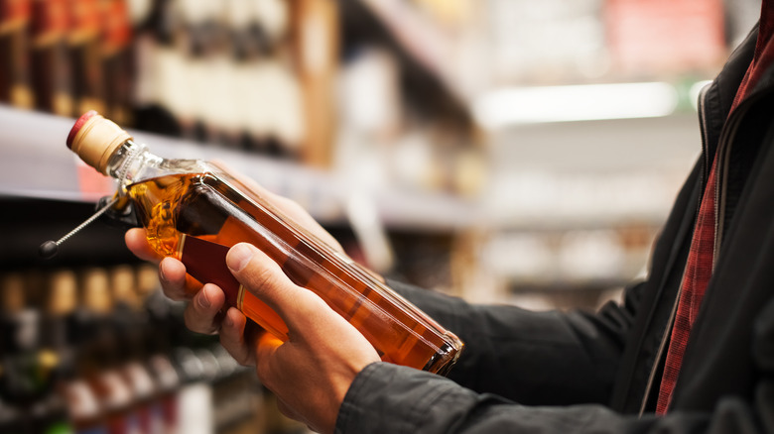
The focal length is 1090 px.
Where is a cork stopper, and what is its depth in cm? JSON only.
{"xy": [96, 140], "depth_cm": 64.1}
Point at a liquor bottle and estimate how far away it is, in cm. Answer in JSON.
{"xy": [237, 216], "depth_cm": 67.0}
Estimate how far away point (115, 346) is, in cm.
100.2
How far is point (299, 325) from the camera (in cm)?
61.8
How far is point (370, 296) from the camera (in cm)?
66.9
